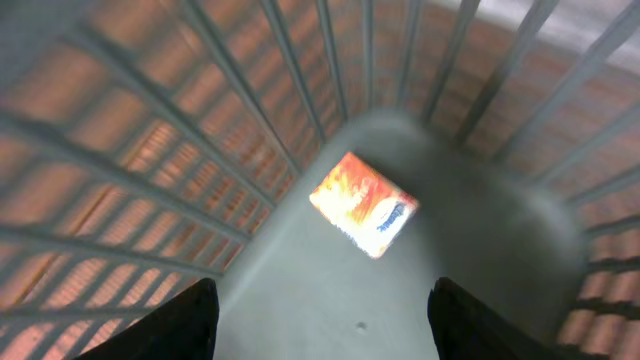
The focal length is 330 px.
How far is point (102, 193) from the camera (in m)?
0.137
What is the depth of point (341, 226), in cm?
26.3
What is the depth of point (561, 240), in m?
0.255
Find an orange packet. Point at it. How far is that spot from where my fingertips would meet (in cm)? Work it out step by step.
Where the fingertips would meet: at (319, 295), depth ≈ 9.5 cm
Orange packet: at (365, 205), depth ≈ 25.8 cm
Forward = object depth − fingertip depth = 25.8 − 9.5 = 16.3 cm
Right of the fingertips ≈ 3.5 cm
Down from the fingertips ≈ -1.4 cm
Straight-line distance = √(forward² + right² + down²) = √(16.3² + 3.5² + (-1.4)²) = 16.7 cm
